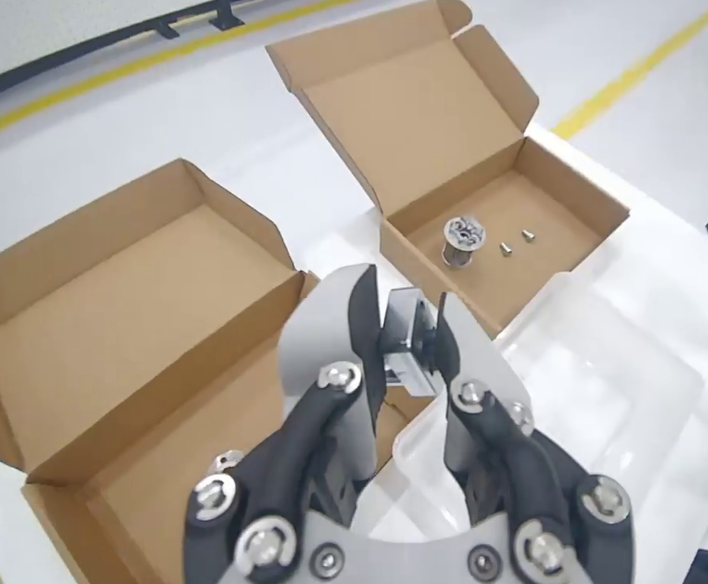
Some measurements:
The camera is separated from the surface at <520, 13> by 2282 millimeters.
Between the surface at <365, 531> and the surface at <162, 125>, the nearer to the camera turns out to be the surface at <365, 531>.
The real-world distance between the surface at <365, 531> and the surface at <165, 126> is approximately 1675 millimeters.
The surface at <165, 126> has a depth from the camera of 1560 millimeters.
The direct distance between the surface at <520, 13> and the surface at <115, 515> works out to 3057 millimeters.
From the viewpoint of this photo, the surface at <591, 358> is 466 millimeters away.
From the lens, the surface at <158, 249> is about 500 millimeters away.
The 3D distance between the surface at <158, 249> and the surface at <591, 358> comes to 581 millimeters.
